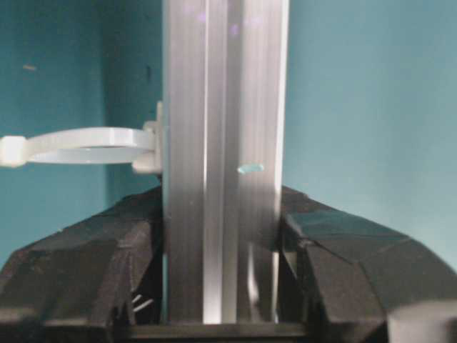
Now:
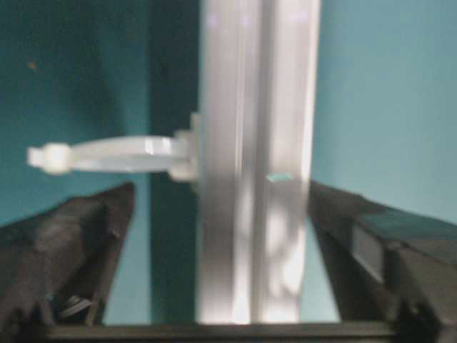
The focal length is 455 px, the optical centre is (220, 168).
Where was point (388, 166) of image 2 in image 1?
[348, 147]
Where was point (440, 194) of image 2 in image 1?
[394, 172]
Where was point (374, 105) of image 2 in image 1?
[337, 94]
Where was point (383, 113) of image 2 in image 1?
[345, 101]
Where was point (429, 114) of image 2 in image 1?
[385, 102]
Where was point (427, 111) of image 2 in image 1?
[383, 99]
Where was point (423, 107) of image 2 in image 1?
[379, 96]
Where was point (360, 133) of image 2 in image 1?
[325, 119]
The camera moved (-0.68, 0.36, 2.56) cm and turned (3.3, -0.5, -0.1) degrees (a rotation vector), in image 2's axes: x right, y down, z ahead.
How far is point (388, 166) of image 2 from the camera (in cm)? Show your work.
Same point in image 1: (348, 147)
Lens distortion: small
Corrected for the turn = (348, 147) rotated by (-3.3, 0.5, 0.1) degrees = (352, 173)
Parallax in x = 352 - 388 = -36 px
Pixels from centre = 352 - 220 = 132 px
Depth = (focal length * move right - pixels from centre * move ahead) / parallax = (455 * (-0.68) - 132 * 2.56) / (-36) = (-309.4 - 337.92) / (-36) = -647.32 / (-36) = 18.0 cm
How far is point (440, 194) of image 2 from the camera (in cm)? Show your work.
Same point in image 1: (394, 172)
Lens distortion: small
Corrected for the turn = (394, 172) rotated by (-3.3, 0.5, 0.1) degrees = (399, 199)
Parallax in x = 399 - 440 = -41 px
Pixels from centre = 399 - 220 = 179 px
Depth = (focal length * move right - pixels from centre * move ahead) / parallax = (455 * (-0.68) - 179 * 2.56) / (-41) = (-309.4 - 458.24) / (-41) = -767.64 / (-41) = 18.7 cm
